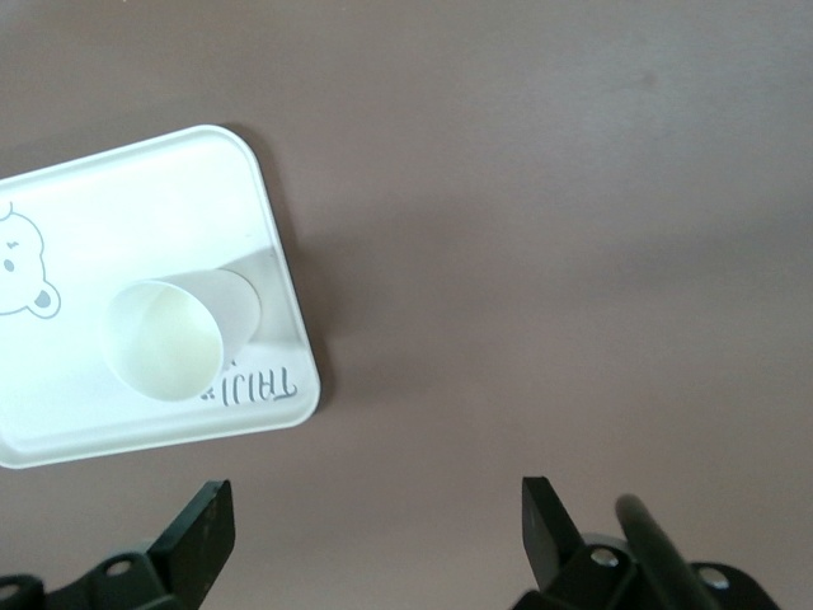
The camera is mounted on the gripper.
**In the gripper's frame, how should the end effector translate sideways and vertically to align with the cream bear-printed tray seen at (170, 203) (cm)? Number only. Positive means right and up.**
-15.5, 11.0

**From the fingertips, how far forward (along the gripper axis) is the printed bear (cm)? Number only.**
22.0

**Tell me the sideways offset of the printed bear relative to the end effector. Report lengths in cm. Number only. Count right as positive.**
-28.4

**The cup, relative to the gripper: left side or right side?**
left

